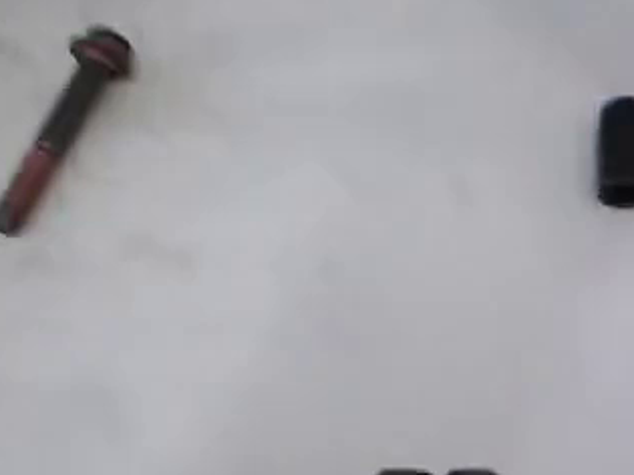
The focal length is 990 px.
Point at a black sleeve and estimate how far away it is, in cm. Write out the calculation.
Pixel: (624, 149)
Endpoints: (625, 97), (625, 208)
Apparent size = 208 - 97 = 111 px
Actual size ≈ 3.6 cm
Depth = focal length * actual size / apparent size = 990 * 3.6 / 111 = 32.1 cm
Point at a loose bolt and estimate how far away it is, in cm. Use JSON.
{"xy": [59, 135], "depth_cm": 30.5}
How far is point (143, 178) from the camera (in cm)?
30.8
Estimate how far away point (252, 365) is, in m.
0.28
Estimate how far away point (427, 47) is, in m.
0.34
